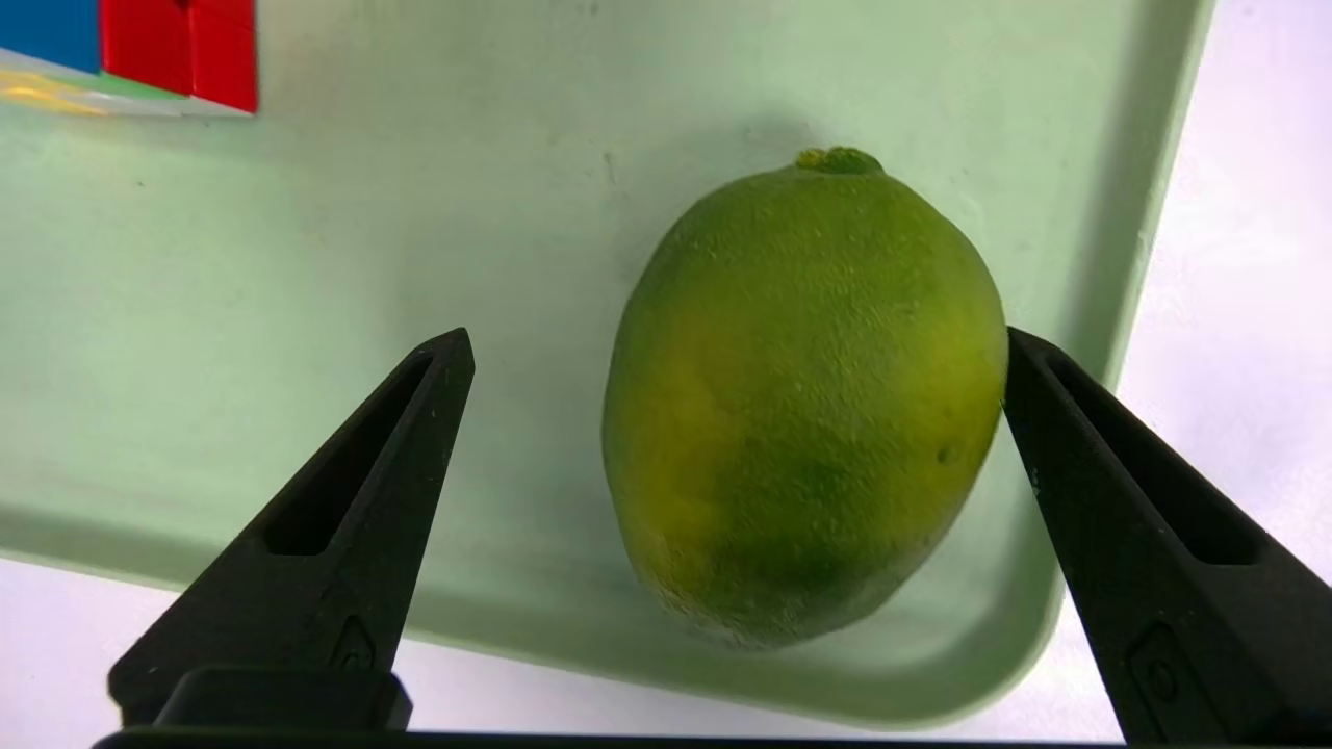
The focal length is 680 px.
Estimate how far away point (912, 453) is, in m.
0.089
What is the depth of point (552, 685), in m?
0.170
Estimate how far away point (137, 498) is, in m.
0.175
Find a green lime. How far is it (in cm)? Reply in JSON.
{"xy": [800, 406], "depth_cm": 8.7}
